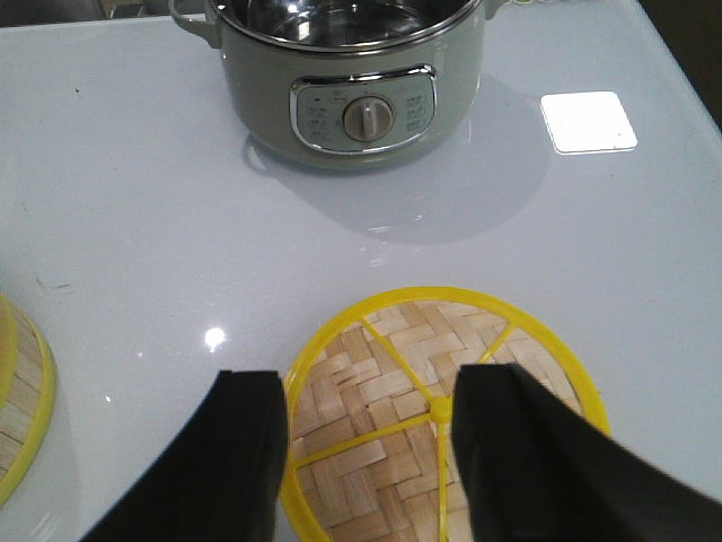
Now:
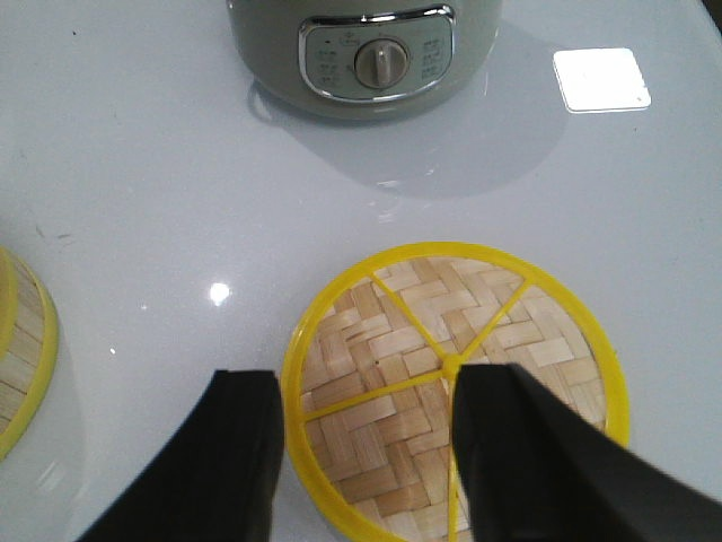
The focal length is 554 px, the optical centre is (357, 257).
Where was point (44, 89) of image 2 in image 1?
[47, 144]
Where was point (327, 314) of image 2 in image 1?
[319, 359]
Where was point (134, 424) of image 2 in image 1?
[129, 472]
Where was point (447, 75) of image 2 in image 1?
[430, 127]
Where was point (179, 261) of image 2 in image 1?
[175, 309]
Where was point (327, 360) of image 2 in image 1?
[319, 405]
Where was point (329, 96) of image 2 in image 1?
[320, 149]
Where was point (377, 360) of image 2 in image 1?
[367, 404]
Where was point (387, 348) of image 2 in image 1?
[377, 392]
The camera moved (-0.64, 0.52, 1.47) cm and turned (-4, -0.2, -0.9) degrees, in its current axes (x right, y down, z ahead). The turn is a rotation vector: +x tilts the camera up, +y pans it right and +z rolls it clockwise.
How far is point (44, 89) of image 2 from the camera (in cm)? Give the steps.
Match in image 1: (47, 144)
Lens distortion: small
Without the rotation = (47, 144) rotated by (4, 0.2, 0.9) degrees = (46, 98)
Shift in y = 98 - 89 = 9 px, too small to triangulate
Depth by eye ≈ 54.9 cm
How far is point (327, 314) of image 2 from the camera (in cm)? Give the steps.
Match in image 1: (319, 359)
Lens distortion: small
Without the rotation = (319, 359) rotated by (4, 0.2, 0.9) degrees = (320, 319)
Shift in x = 320 - 327 = -7 px, too small to triangulate
Depth by eye ≈ 39.1 cm
